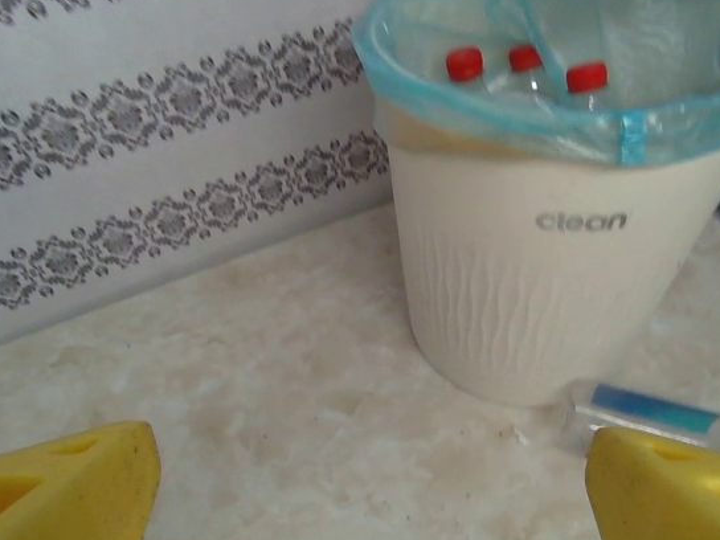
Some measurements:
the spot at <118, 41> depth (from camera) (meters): 0.46
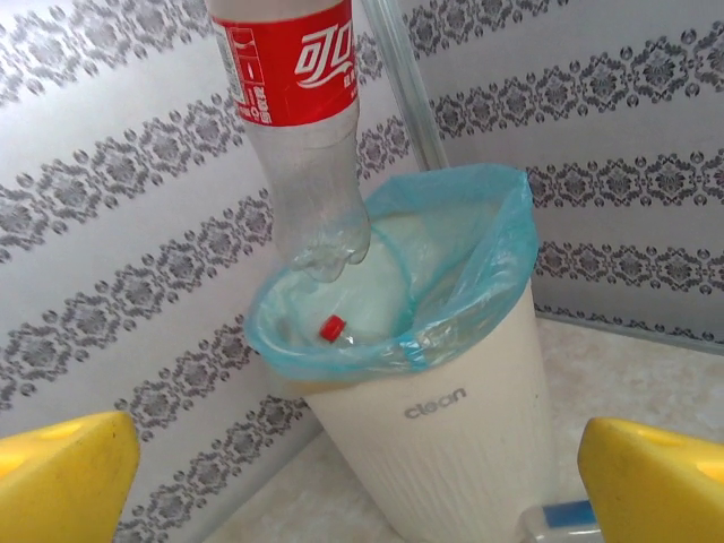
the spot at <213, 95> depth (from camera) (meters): 0.57
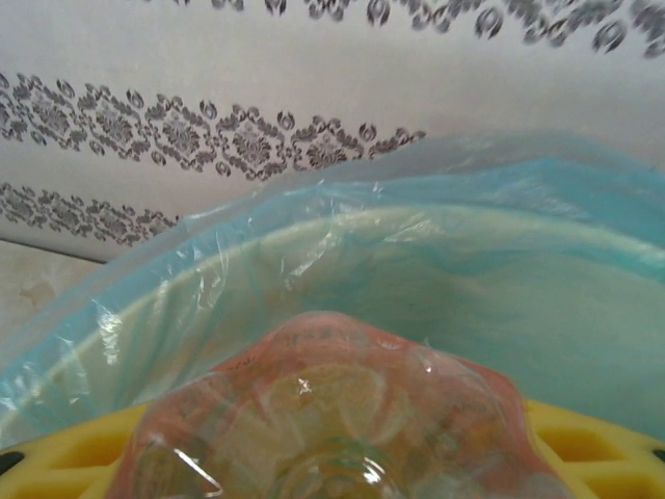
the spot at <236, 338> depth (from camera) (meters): 0.14
